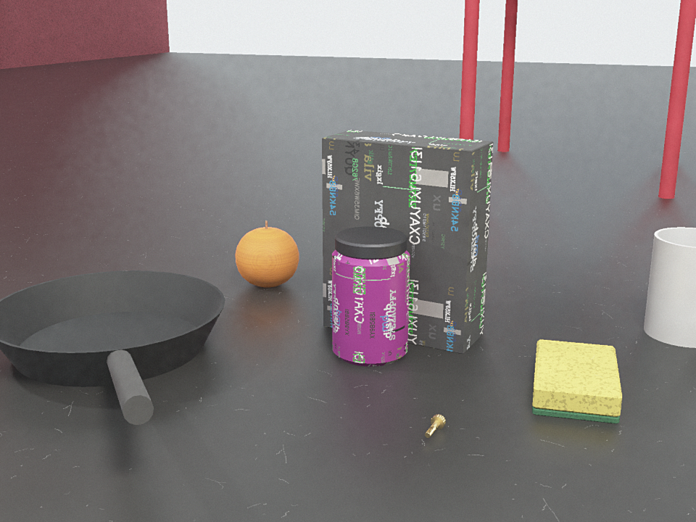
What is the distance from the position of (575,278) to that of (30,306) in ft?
2.188

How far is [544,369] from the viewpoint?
766 mm

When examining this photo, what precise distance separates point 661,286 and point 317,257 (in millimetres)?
479

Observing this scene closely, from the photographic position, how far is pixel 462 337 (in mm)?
859

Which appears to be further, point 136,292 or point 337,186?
point 136,292

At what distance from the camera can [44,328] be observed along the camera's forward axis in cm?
92.0

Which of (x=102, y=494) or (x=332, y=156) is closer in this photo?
(x=102, y=494)

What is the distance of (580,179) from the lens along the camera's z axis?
1704mm

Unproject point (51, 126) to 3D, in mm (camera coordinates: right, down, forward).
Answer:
(-842, -382, 2397)

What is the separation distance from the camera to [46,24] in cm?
460.9

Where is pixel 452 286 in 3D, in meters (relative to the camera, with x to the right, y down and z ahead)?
(0.105, 0.025, 0.849)

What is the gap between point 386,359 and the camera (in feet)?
2.723

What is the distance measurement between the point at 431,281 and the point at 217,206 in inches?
27.76

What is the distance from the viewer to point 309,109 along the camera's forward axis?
278.4 cm

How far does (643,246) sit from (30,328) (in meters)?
0.853

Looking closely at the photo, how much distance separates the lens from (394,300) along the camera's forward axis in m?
0.816

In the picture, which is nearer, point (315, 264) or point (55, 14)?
point (315, 264)
